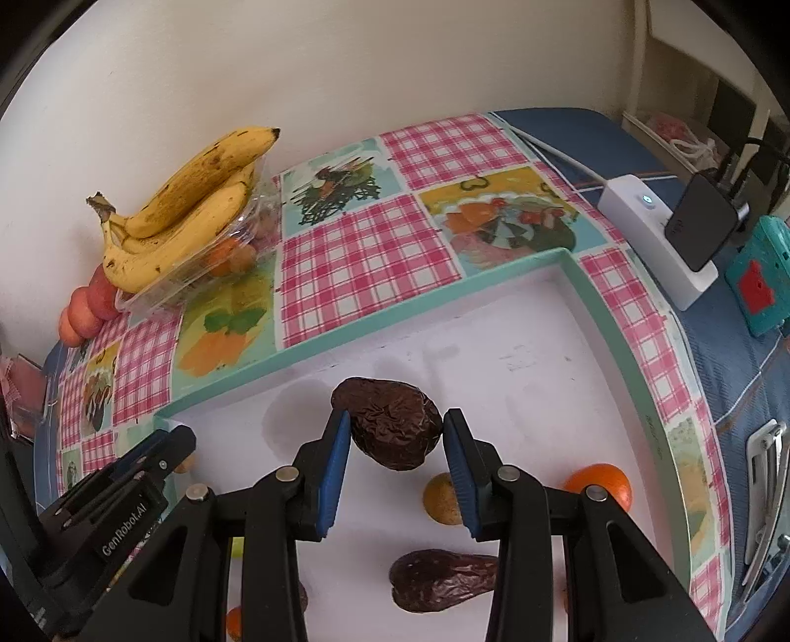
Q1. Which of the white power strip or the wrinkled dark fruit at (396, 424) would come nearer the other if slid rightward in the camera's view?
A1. The wrinkled dark fruit

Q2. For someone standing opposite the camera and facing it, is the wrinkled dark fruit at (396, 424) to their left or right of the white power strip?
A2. Right

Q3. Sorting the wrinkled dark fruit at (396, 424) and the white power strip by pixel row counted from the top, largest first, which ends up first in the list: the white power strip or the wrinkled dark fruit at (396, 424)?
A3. The wrinkled dark fruit

